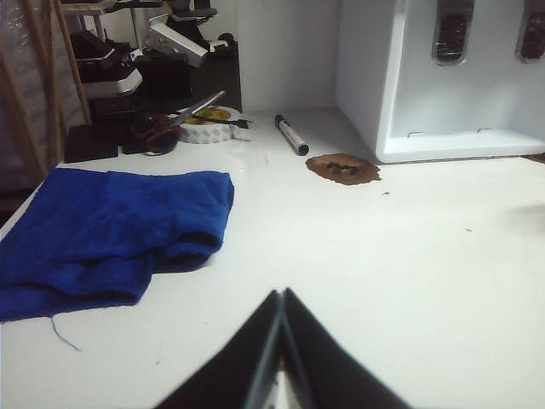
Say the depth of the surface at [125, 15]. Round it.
around 3.86 metres

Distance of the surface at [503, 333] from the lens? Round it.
around 0.29 metres

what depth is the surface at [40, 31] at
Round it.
around 1.61 metres

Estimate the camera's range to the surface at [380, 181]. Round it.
around 0.50 metres

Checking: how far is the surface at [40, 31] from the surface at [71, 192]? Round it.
around 1.56 metres

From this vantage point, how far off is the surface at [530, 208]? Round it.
around 0.43 metres

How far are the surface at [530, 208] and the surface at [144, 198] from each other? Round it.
around 0.43 metres

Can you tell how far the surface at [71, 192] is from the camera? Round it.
around 0.44 metres

